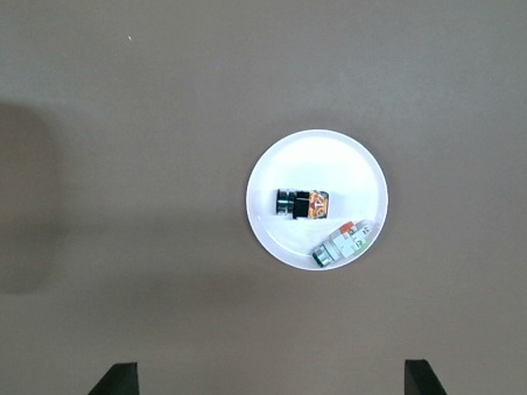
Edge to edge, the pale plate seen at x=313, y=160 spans 0.185 meters.
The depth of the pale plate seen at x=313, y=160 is 0.597 meters.
